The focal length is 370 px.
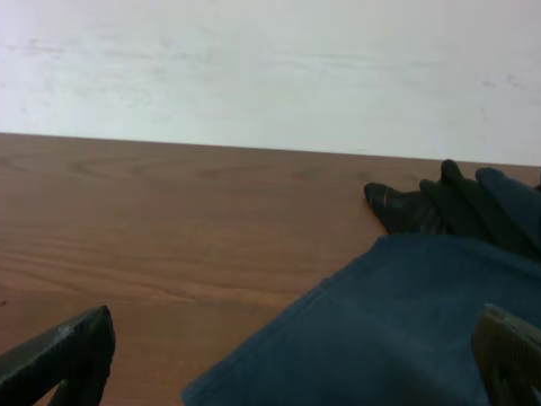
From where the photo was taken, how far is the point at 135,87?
0.577 m

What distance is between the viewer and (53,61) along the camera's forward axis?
0.572 meters

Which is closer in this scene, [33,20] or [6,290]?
[6,290]

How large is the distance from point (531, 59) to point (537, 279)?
1.206 ft

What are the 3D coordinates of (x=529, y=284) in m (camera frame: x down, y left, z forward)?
(0.069, -0.217, 0.292)

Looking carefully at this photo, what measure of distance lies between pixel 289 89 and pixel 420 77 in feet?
0.641

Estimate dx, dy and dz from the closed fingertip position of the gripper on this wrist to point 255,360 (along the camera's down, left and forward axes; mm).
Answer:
(82, 16, 178)

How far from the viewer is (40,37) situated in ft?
1.823

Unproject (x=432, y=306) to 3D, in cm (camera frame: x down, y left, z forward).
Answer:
(8.6, -13.5, 29.6)

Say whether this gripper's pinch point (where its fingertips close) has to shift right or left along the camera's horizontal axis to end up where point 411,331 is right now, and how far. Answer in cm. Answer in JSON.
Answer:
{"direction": "right", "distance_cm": 10.7}

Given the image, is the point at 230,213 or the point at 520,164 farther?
the point at 520,164

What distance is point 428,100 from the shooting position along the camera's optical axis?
21.26 inches

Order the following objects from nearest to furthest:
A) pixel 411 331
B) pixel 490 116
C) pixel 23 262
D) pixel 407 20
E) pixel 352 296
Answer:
1. pixel 411 331
2. pixel 352 296
3. pixel 23 262
4. pixel 407 20
5. pixel 490 116

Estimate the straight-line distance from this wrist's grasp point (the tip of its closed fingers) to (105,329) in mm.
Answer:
47

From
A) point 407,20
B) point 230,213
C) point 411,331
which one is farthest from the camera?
point 407,20

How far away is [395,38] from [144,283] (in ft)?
1.481

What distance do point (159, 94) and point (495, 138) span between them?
1.748 feet

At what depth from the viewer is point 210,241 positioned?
1.300 feet

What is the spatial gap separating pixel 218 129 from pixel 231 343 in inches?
15.28

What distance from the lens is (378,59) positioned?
51.9 centimetres

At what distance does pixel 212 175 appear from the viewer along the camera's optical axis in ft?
1.715

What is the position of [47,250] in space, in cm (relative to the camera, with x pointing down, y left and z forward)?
(4.8, 22.2, 37.7)

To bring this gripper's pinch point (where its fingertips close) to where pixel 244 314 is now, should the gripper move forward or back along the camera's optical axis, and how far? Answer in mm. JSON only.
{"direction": "forward", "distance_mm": 217}

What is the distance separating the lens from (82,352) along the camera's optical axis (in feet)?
0.280

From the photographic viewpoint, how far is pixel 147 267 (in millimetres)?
360

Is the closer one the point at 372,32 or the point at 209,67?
the point at 372,32

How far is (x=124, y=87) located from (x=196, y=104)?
114 millimetres
